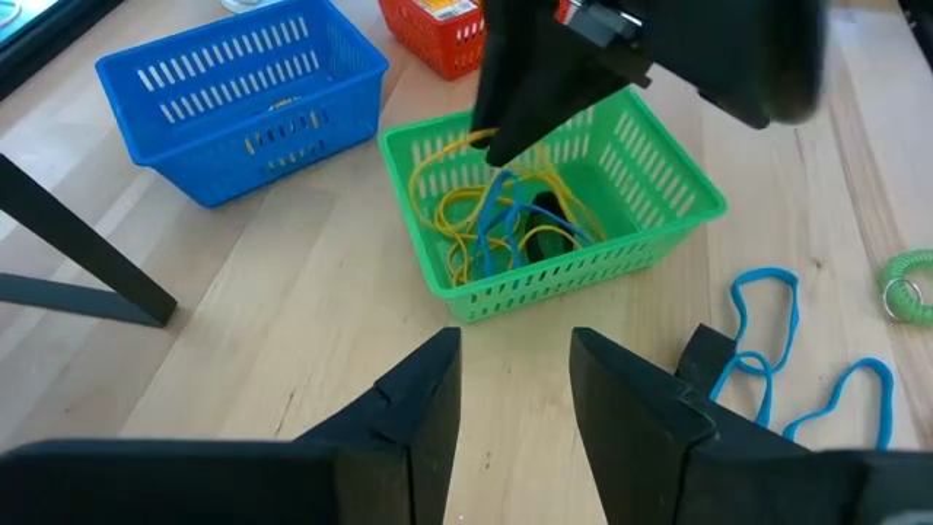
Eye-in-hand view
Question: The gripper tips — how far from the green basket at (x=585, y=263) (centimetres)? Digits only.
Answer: 12.6

